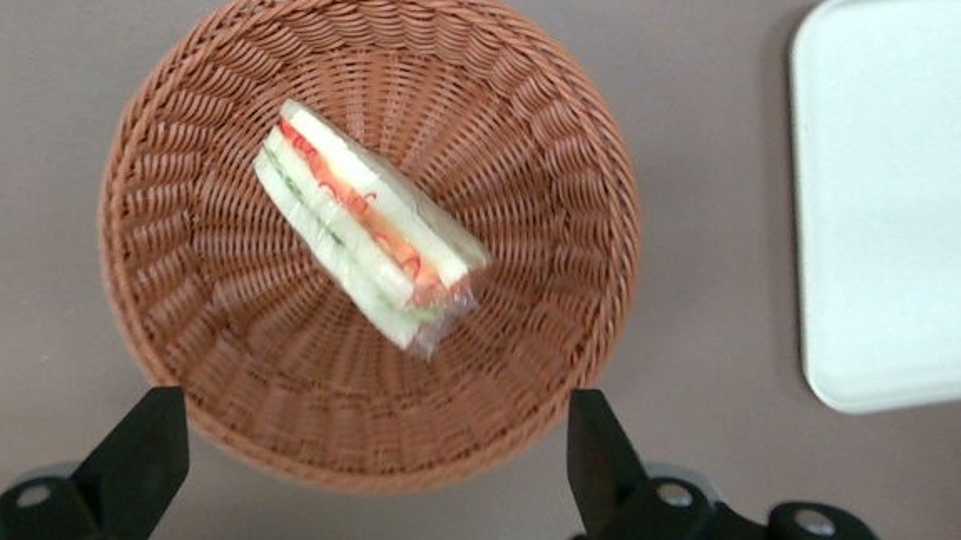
**In the camera's frame, what displacement brings the sandwich near (368,223) to where the basket near (211,285) is? Give left/right, up/down and forward/back.**
left by 0.106 m, then down by 0.043 m, then forward by 0.095 m

**Compared to the basket near (211,285), does the tray near (886,216) lie to the left or the right in this wrist-camera image?**
right

